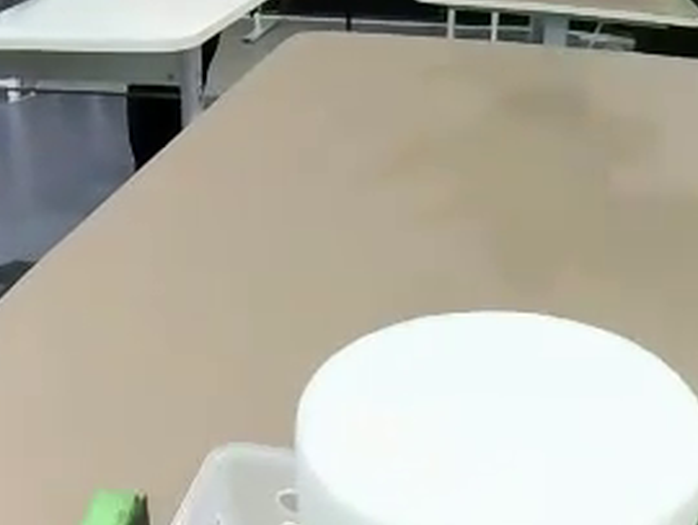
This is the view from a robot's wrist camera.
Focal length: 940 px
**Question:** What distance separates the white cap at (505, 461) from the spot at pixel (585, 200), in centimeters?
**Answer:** 53.7 centimeters

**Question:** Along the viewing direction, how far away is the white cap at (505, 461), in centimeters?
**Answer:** 10.2 centimeters

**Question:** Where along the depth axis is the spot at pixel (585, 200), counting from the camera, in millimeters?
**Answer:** 616 millimeters

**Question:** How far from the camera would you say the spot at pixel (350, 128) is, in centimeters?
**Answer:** 74.9 centimeters

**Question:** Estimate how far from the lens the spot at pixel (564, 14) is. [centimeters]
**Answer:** 176.7 centimeters

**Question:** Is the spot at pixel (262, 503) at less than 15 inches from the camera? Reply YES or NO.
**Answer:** YES

